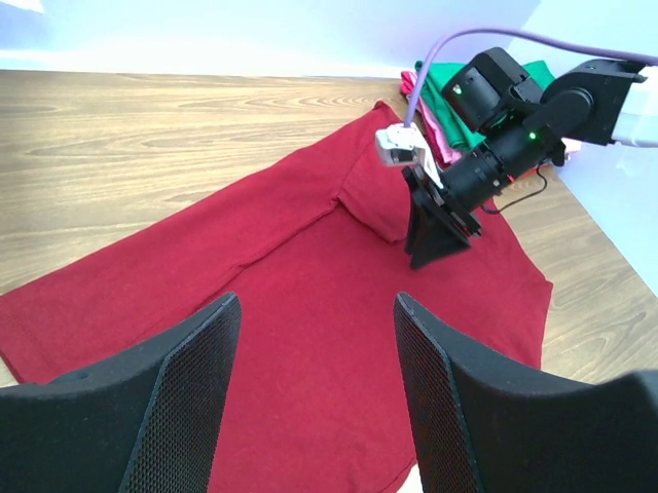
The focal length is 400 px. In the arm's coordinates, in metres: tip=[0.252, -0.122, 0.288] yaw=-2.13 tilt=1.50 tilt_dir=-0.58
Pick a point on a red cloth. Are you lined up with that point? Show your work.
Red cloth: at (302, 236)
Going straight down, the gripper lands at: (227, 439)
Offset right in the picture ≈ 0.059 m
Offset up in the picture ≈ 0.240 m
Picture right, in the arm's axes = (cos(yaw), sin(yaw)) = (cos(-2.13), sin(-2.13)) = (-0.531, -0.848)
Picture up, in the arm's axes = (-sin(yaw), cos(yaw)) = (0.848, -0.531)
Move = offset right × picture right + offset up × picture up = 0.059 × (-0.531, -0.848) + 0.240 × (0.848, -0.531) = (0.172, -0.177) m
Goal = tip + move = (0.252, -0.122) + (0.172, -0.177) = (0.424, -0.299) m
Distance to move = √(0.172² + (-0.177)²) = 0.247 m
Lined up (within 0.02 m)? 0.247 ≥ 0.02, so no
